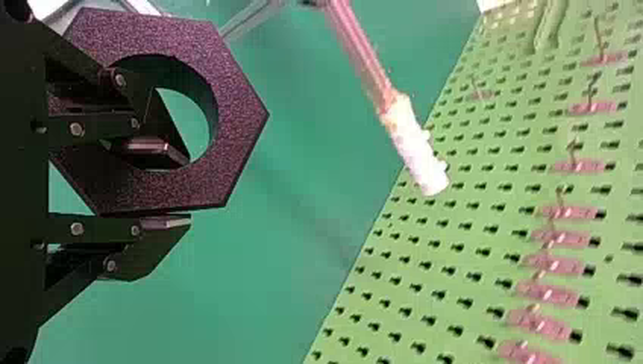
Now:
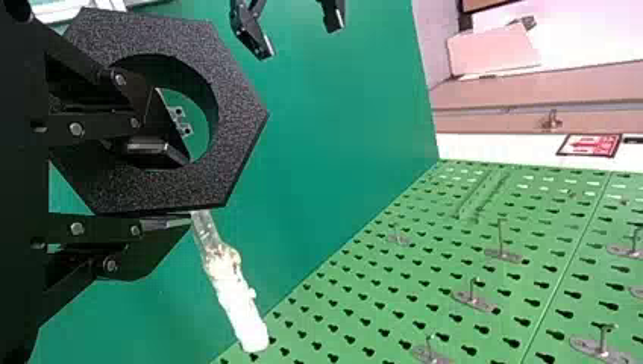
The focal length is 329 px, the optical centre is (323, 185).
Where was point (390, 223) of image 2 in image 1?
[462, 86]
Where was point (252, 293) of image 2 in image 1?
[426, 134]
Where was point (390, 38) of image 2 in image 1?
out of view
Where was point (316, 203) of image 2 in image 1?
hidden
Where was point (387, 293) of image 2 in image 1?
[497, 139]
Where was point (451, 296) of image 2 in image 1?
[566, 113]
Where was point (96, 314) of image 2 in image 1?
[260, 236]
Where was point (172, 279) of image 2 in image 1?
[304, 191]
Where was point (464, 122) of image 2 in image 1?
out of view
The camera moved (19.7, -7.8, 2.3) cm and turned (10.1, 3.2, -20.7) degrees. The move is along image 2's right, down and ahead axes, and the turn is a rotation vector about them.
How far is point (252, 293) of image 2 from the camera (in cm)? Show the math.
Match in image 1: (426, 134)
Lens distortion: small
Corrected for the turn = (426, 134) rotated by (-10.1, -3.2, 20.7) degrees = (407, 227)
Disparity in x = 407 - 252 = 155 px
Pixels from centre = 407 - 323 = 84 px
Depth = (focal length * move right - pixels from centre * move ahead) / disparity = (329 * 19.7 - 84 * 2.3) / 155 = (6481.3 - 193.2) / 155 = 6288.1 / 155 = 40.6 cm
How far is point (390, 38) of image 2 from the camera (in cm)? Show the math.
Match in image 1: out of view, so can't triangulate
Depth: about 99.2 cm
